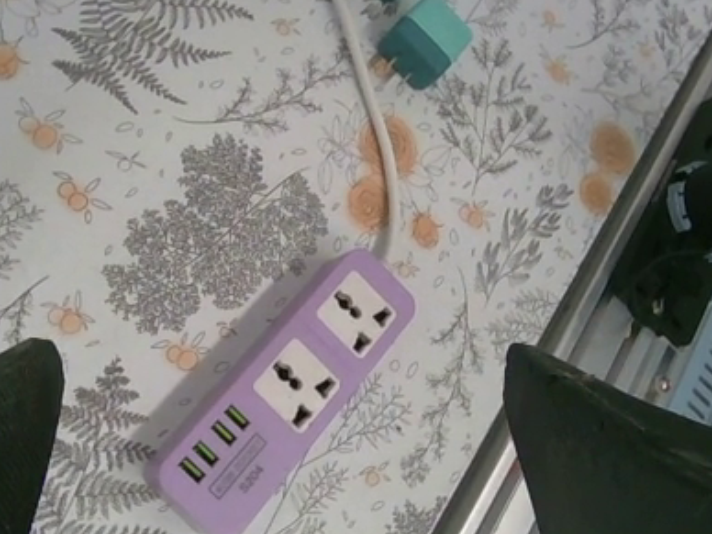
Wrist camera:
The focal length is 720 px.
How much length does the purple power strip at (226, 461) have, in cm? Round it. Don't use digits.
Sixteen centimetres.
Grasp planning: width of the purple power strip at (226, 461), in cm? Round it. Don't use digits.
Five centimetres.
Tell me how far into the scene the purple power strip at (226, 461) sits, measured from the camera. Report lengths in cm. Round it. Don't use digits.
Thirty-three centimetres.
